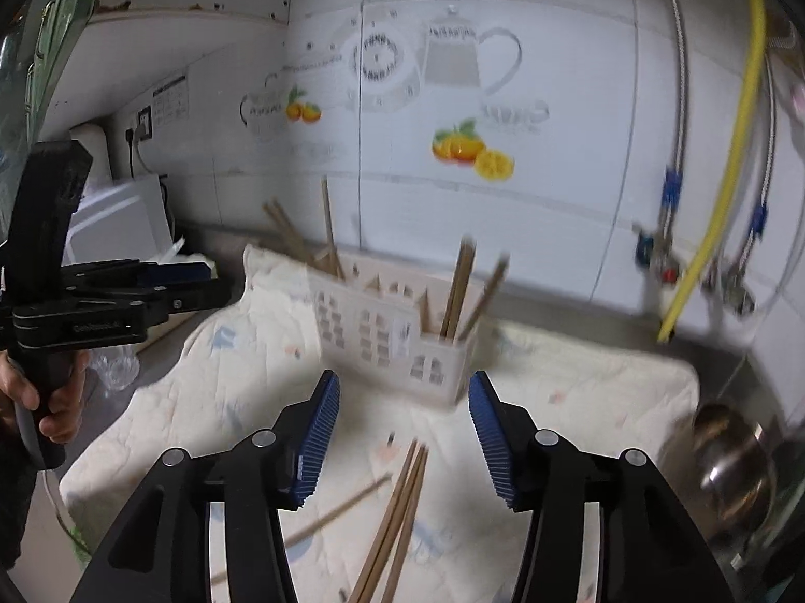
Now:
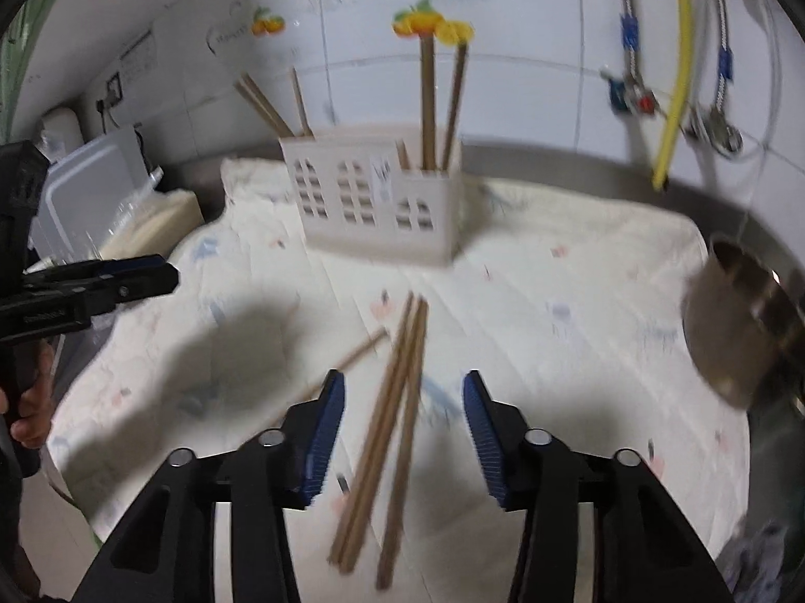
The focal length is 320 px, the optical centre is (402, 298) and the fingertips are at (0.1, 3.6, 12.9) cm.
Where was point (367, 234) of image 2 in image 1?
[380, 372]
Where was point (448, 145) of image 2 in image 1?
[471, 323]
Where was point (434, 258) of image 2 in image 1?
[440, 403]
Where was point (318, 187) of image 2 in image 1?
[339, 321]
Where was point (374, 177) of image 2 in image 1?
[394, 335]
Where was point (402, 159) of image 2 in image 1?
[424, 320]
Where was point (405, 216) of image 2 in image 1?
[418, 369]
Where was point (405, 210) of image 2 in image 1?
[419, 365]
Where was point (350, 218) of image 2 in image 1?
[366, 357]
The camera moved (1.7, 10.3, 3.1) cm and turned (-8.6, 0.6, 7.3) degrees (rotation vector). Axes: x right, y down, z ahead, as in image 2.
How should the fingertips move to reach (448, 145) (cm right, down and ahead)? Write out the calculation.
Same point in image 1: (471, 323)
Lens distortion: too large to triangulate
Depth by eye ≈ 24.0 cm
Right of the camera ≈ 3.9 cm
Down from the camera ≈ -12.6 cm
From the fingertips = (right, down, depth) - fingertips = (3.9, -12.6, 24.0) - (0.1, 3.6, 12.9) = (3.8, -16.2, 11.1) cm
Would closing now pinch that exact spot? no
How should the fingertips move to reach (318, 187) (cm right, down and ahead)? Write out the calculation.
Same point in image 1: (339, 321)
Lens distortion: too large to triangulate
Depth by eye ≈ 32.3 cm
Right of the camera ≈ -9.0 cm
Down from the camera ≈ -12.0 cm
From the fingertips = (right, down, depth) - fingertips = (-9.0, -12.0, 32.3) - (0.1, 3.6, 12.9) = (-9.1, -15.6, 19.4) cm
Would closing now pinch that exact spot? no
